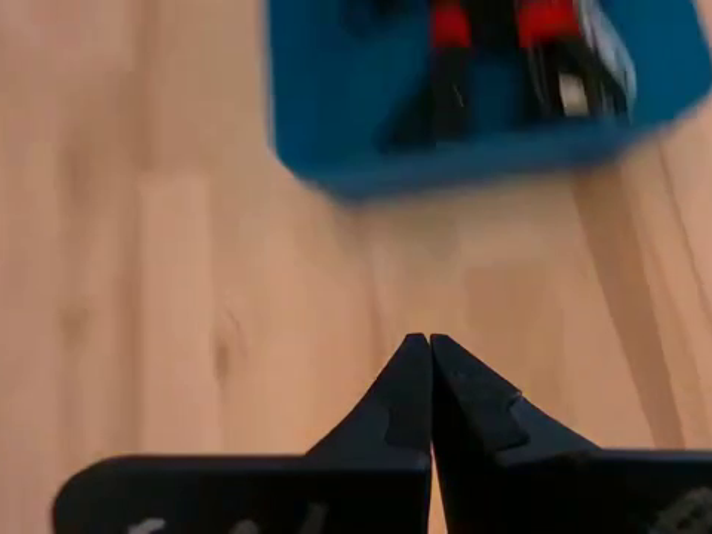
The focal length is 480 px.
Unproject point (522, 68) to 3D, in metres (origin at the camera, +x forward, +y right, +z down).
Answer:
(0.256, 0.091, -0.108)

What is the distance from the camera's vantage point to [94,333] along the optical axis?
27.4 cm

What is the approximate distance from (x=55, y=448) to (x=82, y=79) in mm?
218

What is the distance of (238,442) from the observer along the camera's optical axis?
0.249 meters

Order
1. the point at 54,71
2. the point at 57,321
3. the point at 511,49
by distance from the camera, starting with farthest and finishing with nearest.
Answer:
the point at 54,71 → the point at 57,321 → the point at 511,49

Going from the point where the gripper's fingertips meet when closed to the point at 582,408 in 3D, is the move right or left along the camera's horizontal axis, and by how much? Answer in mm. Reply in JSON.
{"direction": "right", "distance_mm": 92}

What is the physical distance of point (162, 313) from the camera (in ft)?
0.882

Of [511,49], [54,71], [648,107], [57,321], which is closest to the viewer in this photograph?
[648,107]

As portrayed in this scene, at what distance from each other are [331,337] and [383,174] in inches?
3.48

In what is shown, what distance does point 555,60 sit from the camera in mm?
233

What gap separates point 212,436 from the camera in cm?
25.2

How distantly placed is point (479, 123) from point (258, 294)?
0.150 m

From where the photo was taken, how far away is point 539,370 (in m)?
0.230

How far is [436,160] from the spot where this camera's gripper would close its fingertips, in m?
0.126

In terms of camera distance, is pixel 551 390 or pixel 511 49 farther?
pixel 511 49

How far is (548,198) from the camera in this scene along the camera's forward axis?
245 millimetres

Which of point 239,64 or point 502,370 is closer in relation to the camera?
point 502,370

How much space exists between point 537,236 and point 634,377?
82 mm

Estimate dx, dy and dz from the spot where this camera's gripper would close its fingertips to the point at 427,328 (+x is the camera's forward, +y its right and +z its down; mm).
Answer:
(135, 20, 12)

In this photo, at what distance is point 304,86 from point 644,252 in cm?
19.5

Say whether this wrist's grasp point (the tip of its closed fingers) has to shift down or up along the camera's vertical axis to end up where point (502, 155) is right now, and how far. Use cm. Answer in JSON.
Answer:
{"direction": "up", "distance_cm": 7.0}

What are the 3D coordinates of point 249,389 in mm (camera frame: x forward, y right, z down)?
(253, -54, 64)

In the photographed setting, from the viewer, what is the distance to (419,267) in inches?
9.83

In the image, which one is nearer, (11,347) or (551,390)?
(551,390)

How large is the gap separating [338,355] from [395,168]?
3.91 inches

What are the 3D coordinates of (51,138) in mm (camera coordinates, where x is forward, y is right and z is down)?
(303, -185, -78)

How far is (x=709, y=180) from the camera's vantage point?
233 millimetres
